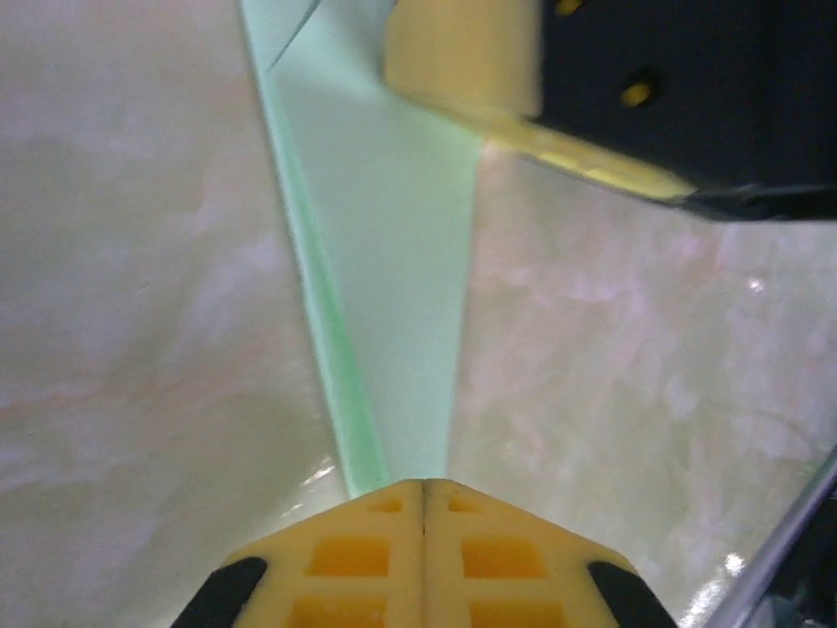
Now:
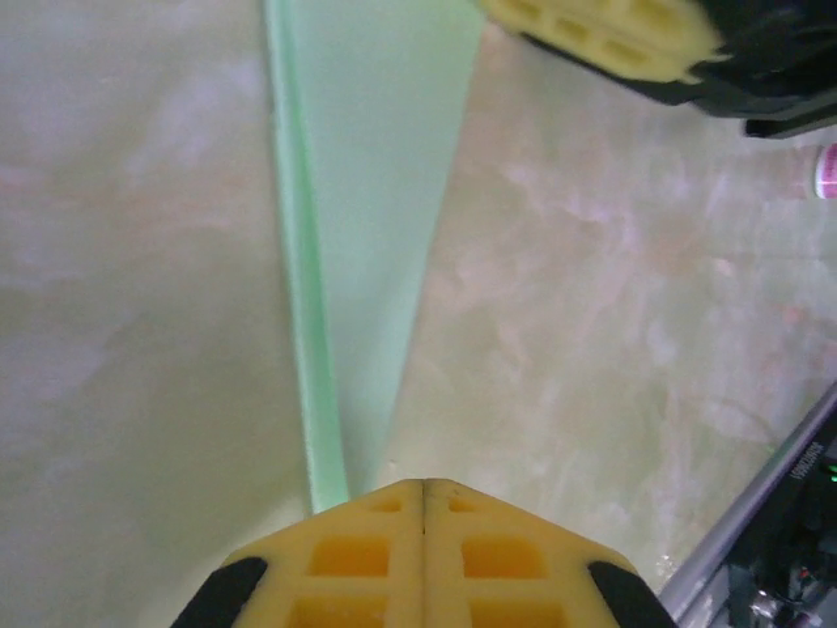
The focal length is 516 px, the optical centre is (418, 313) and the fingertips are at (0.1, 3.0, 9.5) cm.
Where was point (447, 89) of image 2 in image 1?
[449, 216]
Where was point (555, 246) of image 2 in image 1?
[563, 332]
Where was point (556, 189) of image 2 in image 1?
[560, 280]
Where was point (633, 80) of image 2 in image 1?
[626, 191]
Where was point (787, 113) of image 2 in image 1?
[775, 218]
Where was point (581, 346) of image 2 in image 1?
[598, 418]
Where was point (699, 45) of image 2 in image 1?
[677, 189]
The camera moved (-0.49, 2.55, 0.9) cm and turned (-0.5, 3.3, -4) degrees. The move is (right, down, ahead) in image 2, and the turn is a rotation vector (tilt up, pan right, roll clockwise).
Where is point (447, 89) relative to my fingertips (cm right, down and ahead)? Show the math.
Same point in image 1: (449, 216)
Lens distortion: small
With the camera's turn undone = (449, 216) rotated by (0.5, -3.3, 4) degrees = (426, 213)
Parallax in y = 213 − 89 = 124 px
Pixels from centre = 213 − 313 = -100 px
Depth = (focal length × move down − pixels from centre × move ahead) ÷ parallax = (516 × 2.55 − (-100) × 0.9) ÷ 124 = (1315.8 − (-90)) ÷ 124 = 1405.8 ÷ 124 = 11.3 cm
Right of the camera = (x − centre x) × depth ÷ focal length = (447 − 418) × 11.3 ÷ 516 = 0.6 cm
Down from the camera = (y − centre y) × depth ÷ focal length = (89 − 313) × 11.3 ÷ 516 = -4.9 cm
Offset = (right, down, depth) − fingertips = (0.6, -4.9, 11.3) − (0.1, 3.0, 9.5) = (0.5, -7.9, 1.8) cm
If I closed now, would that point be between the fingertips? no
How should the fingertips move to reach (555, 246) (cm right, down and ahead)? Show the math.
Same point in image 1: (563, 332)
Lens distortion: small
With the camera's turn undone = (563, 332) rotated by (0.5, -3.3, 4) degrees = (530, 336)
Parallax in y = 336 − 246 = 90 px
Pixels from centre = 336 − 313 = 23 px
Depth = (focal length × move down − pixels from centre × move ahead) ÷ parallax = (516 × 2.55 − 23 × 0.9) ÷ 90 = (1315.8 − 20.7) ÷ 90 = 1295.1 ÷ 90 = 14.4 cm
Right of the camera = (x − centre x) × depth ÷ focal length = (555 − 418) × 14.4 ÷ 516 = 3.8 cm
Down from the camera = (y − centre y) × depth ÷ focal length = (246 − 313) × 14.4 ÷ 516 = -1.9 cm
Offset = (right, down, depth) − fingertips = (3.8, -1.9, 14.4) − (0.1, 3.0, 9.5) = (3.7, -4.9, 4.9) cm
If I closed now, would that point be between the fingertips? no
